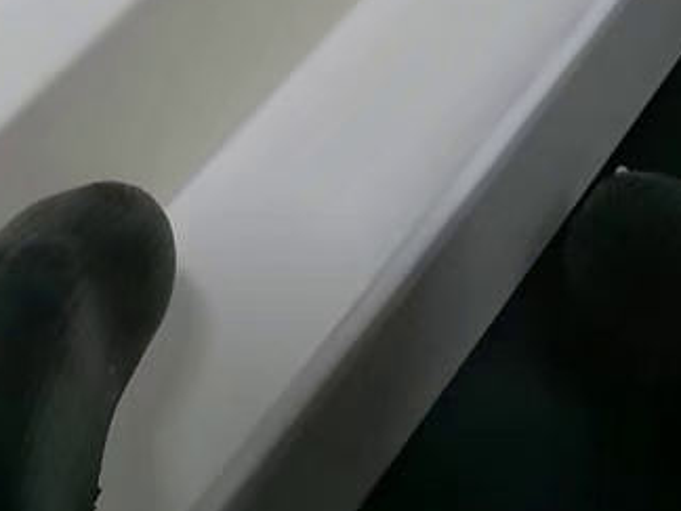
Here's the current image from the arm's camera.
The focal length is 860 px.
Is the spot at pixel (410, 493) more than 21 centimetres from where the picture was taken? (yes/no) No.
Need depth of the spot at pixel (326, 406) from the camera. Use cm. 8
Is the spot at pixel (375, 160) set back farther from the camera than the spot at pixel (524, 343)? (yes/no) Yes.
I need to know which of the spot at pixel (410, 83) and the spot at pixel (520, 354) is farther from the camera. spot at pixel (410, 83)
